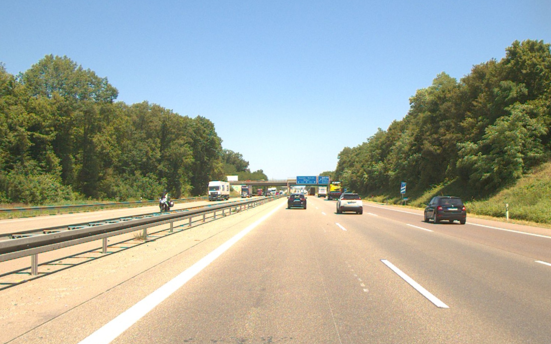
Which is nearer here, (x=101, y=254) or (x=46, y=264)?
(x=46, y=264)

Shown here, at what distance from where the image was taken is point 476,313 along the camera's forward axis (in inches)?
309

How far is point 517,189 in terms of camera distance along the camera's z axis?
47.9 m

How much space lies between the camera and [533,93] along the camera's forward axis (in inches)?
2144

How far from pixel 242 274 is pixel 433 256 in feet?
18.9

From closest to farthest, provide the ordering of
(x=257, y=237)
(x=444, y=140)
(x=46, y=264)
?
(x=46, y=264), (x=257, y=237), (x=444, y=140)

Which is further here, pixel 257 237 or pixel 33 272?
pixel 257 237

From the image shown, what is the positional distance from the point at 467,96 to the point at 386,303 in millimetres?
61492

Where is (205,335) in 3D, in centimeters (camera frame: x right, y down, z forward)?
(-74, 166, 653)

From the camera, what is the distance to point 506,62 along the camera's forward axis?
183 ft

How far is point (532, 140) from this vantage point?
50793 millimetres

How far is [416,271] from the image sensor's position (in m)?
12.0

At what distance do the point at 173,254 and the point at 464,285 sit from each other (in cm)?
738

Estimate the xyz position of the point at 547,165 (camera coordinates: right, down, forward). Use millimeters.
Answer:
(22268, -505, 48759)

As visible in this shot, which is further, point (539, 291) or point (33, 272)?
point (33, 272)

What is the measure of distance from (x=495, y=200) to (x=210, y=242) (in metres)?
37.4

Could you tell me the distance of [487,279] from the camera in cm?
1083

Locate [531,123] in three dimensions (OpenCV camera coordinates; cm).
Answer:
(2358, -429, 5502)

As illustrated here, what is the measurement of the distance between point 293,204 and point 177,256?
41.3 metres

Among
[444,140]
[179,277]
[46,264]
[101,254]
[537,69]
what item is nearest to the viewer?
[179,277]

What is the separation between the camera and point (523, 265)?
1303cm

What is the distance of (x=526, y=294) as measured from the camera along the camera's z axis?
9.35 meters

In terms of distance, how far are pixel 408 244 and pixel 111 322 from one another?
42.5 ft
